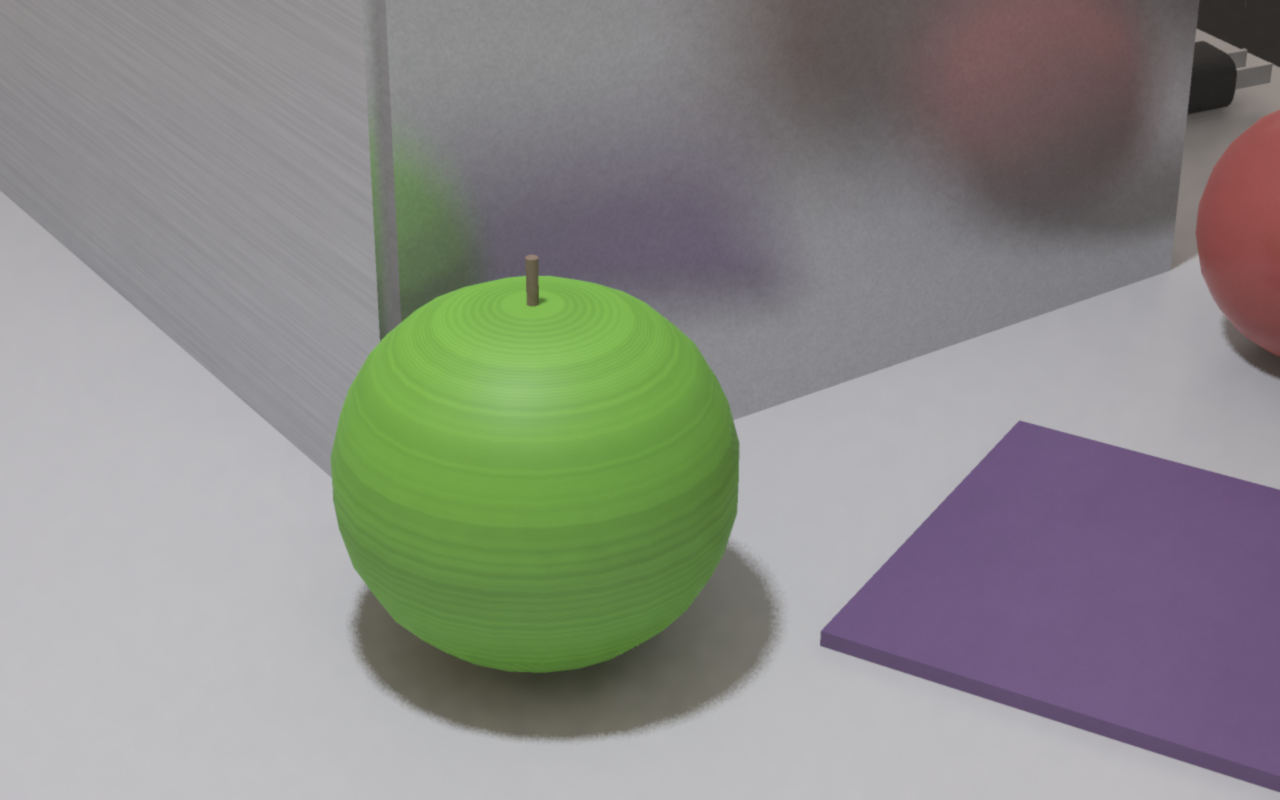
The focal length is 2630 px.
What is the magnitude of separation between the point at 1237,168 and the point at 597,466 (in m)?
0.218

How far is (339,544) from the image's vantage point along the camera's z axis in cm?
58.8

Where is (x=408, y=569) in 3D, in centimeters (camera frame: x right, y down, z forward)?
(-4.5, 3.3, 51.1)

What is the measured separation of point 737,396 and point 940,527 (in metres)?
0.071

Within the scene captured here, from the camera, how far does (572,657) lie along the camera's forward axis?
0.521 meters

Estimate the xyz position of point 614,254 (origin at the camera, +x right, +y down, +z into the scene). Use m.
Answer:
(-0.006, -0.033, 0.595)

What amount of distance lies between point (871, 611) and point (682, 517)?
65 mm

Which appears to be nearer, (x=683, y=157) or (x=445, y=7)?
(x=445, y=7)

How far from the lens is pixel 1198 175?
76.6 cm

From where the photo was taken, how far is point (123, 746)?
0.522m

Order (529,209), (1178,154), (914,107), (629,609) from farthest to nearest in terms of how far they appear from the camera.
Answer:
(1178,154), (914,107), (529,209), (629,609)

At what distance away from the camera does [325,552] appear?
58.5 cm

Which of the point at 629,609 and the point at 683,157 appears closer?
the point at 629,609

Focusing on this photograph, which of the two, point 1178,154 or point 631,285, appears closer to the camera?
point 631,285

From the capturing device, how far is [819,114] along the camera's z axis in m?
0.614

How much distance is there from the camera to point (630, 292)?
0.602 metres

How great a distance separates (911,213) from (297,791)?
0.225 m

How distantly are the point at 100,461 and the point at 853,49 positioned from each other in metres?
0.201

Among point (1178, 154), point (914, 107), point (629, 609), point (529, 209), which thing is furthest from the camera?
point (1178, 154)

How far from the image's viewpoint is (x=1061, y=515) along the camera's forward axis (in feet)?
1.942

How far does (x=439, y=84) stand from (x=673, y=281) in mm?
87

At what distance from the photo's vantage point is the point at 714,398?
0.526m

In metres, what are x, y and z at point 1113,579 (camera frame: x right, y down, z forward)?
(0.102, 0.039, 0.569)
